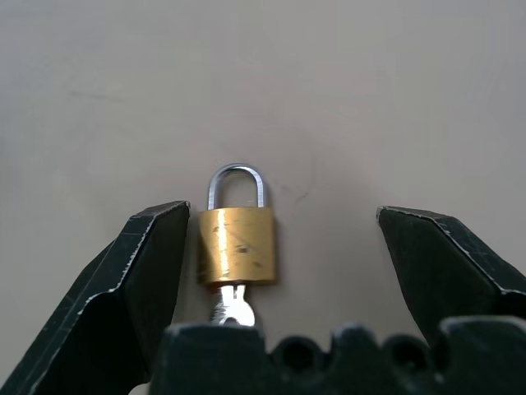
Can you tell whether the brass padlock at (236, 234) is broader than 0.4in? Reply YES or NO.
YES
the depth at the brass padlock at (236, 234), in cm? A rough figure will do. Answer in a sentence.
The distance between the lens and the brass padlock at (236, 234) is 9cm.
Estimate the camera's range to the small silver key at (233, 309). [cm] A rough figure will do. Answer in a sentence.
The range from the camera to the small silver key at (233, 309) is 9cm.
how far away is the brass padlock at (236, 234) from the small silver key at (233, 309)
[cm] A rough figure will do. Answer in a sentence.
The vector from the small silver key at (233, 309) to the brass padlock at (236, 234) has a length of 2cm.
